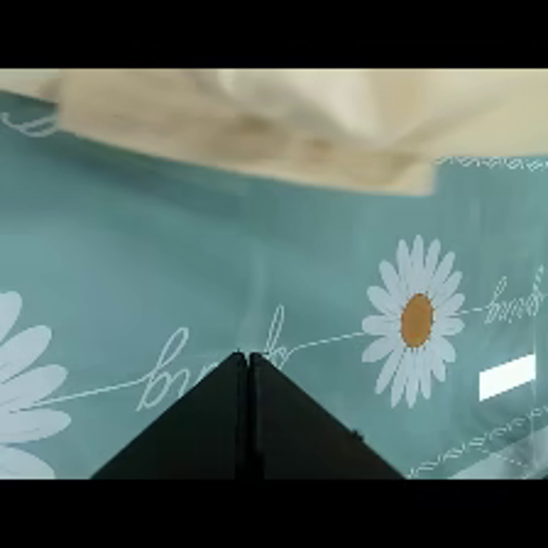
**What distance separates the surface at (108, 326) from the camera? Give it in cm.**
Approx. 26.3cm

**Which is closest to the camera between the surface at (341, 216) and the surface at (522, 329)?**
The surface at (341, 216)

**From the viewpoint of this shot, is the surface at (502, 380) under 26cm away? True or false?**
False

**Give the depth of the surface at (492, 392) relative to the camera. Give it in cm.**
Approx. 48.5cm

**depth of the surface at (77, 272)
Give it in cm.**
Approx. 25.1cm

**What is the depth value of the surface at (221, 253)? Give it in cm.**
Approx. 29.9cm

